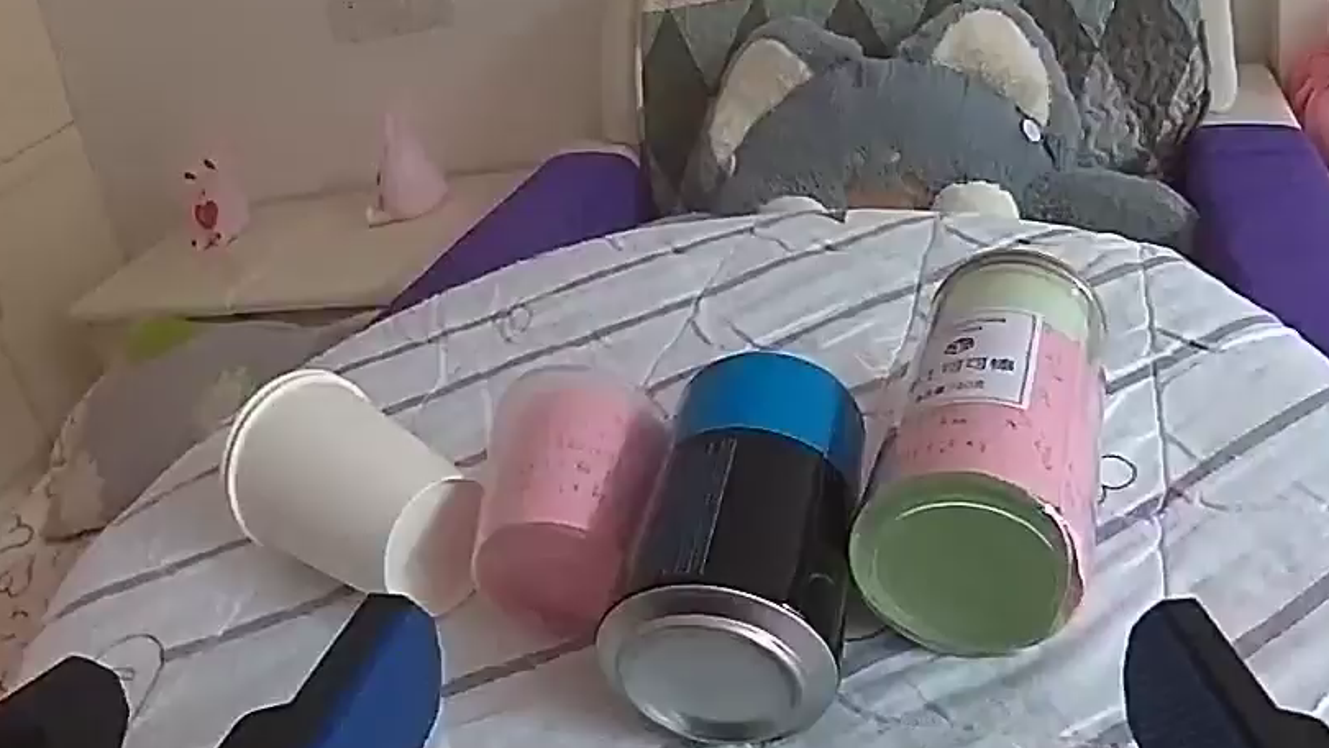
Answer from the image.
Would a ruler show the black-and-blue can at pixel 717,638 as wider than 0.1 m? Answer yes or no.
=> no
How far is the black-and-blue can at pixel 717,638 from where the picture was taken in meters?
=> 0.243 m
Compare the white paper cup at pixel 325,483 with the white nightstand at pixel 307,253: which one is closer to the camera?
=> the white paper cup
